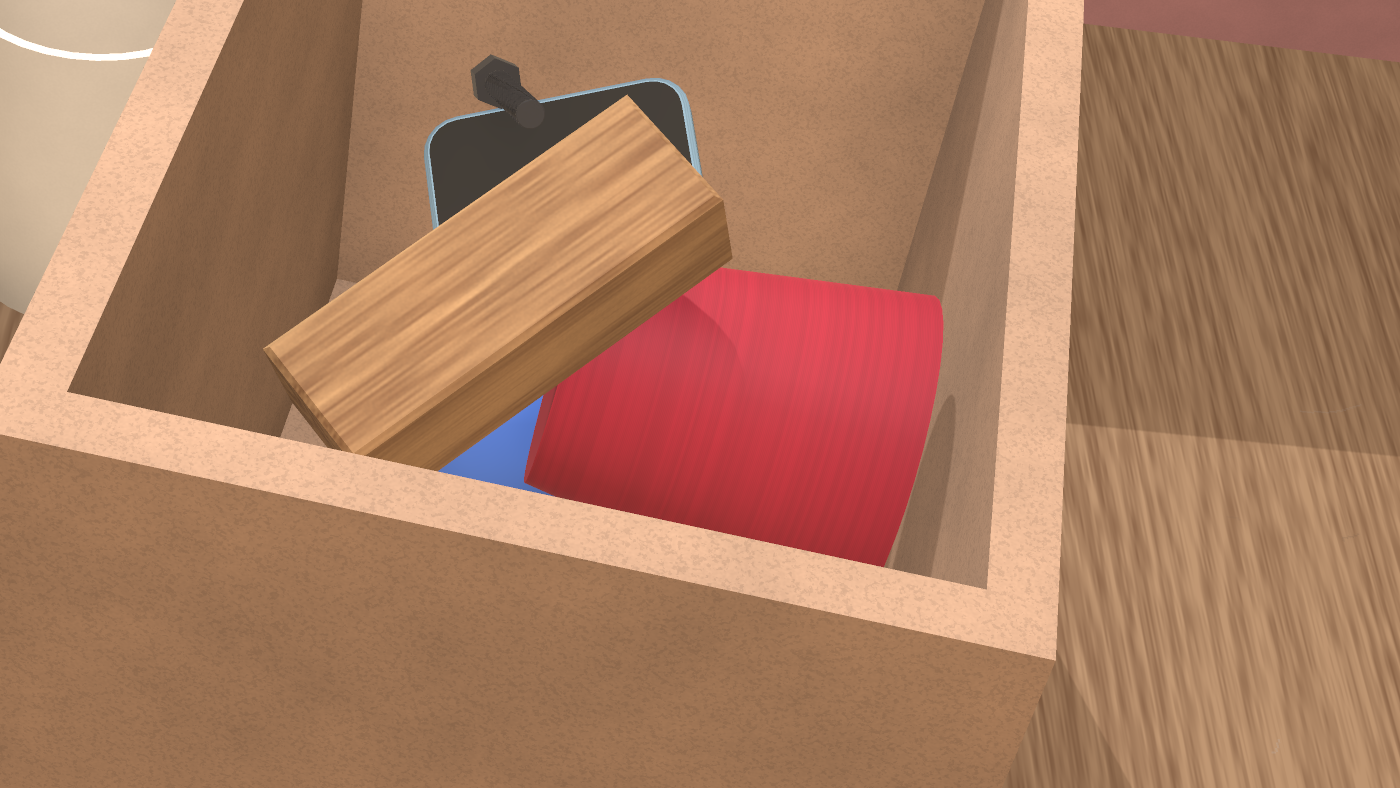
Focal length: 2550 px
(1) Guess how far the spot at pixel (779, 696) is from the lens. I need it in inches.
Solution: The spot at pixel (779, 696) sits about 18.9 in away.
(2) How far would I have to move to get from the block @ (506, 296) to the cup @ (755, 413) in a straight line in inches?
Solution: Roughly 2.5 in in a straight line.
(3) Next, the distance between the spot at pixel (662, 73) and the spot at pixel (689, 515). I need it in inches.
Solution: Somewhere around 8.2 in.
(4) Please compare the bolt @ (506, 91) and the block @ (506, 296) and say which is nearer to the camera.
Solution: Pretty sure it's the block.
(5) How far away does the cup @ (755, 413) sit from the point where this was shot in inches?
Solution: 22.1 in from the camera.
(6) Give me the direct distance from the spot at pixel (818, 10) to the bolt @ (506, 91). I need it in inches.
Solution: 3.8 in
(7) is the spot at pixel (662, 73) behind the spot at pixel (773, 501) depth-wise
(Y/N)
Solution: Y.
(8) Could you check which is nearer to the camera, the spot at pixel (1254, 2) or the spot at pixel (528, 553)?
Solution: Looks like the spot at pixel (528, 553).
